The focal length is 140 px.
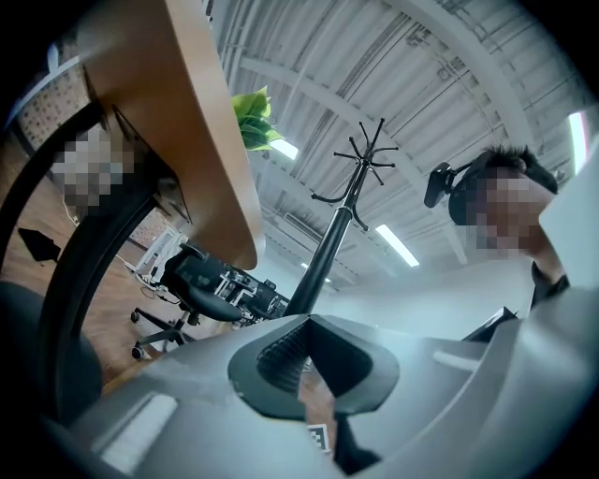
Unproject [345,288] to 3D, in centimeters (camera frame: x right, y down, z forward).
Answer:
(156.0, 173.7, 524.1)

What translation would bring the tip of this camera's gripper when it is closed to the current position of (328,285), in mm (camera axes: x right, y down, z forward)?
(871, 1595, 5283)

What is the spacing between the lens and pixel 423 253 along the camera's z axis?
2.69 metres

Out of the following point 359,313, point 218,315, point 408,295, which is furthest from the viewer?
point 359,313

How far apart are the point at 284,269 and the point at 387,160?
4800 millimetres

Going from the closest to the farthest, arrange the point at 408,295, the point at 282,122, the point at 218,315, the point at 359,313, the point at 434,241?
the point at 218,315
the point at 282,122
the point at 434,241
the point at 408,295
the point at 359,313

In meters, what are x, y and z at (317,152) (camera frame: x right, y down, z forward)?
(0.205, -1.575, 2.144)

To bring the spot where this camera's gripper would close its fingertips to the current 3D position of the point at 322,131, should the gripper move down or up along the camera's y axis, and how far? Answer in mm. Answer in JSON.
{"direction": "up", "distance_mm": 1806}

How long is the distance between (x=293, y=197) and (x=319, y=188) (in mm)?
769

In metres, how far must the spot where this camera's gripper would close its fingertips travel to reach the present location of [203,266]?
1.25

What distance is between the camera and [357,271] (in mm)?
4626

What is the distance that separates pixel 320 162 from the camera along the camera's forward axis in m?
2.28

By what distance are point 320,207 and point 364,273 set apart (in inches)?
116.43

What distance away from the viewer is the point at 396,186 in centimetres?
199.2

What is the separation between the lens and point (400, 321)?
8.857 feet

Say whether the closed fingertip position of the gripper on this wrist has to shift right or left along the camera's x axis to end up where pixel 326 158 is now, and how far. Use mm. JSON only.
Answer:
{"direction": "right", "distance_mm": 342}

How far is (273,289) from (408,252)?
3.00 meters

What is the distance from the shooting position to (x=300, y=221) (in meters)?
3.62

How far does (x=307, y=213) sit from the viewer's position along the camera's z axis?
3480mm

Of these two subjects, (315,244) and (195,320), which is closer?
(195,320)

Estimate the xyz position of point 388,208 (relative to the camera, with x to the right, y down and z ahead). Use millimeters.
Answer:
(1556, -676, 2374)

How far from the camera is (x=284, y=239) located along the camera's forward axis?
15.872ft

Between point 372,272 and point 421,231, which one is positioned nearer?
point 421,231

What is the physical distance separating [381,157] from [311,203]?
1540mm

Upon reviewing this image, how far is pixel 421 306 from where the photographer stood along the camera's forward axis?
246.2cm

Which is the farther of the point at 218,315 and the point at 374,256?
the point at 374,256

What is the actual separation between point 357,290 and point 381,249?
6.642ft
